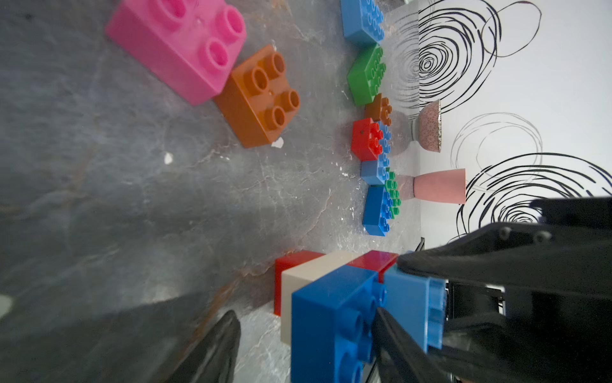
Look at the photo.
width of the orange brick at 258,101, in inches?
Approximately 1.4 inches
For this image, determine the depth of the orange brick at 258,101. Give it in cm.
Approximately 9.3 centimeters
